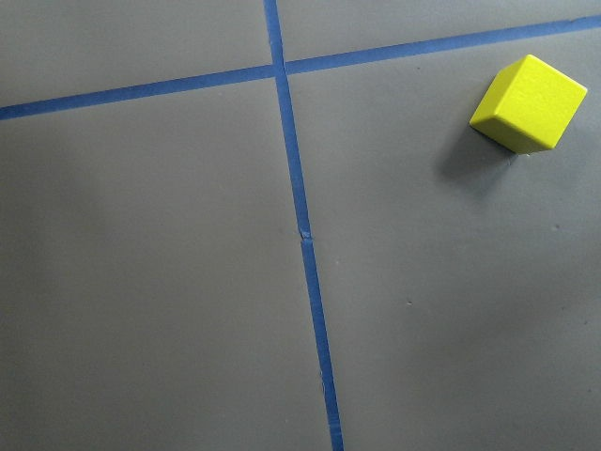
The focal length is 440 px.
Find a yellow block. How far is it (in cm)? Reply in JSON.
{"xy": [529, 105], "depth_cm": 30.3}
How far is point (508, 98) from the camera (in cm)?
30.4
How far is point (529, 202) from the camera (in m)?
0.358
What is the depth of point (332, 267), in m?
0.360
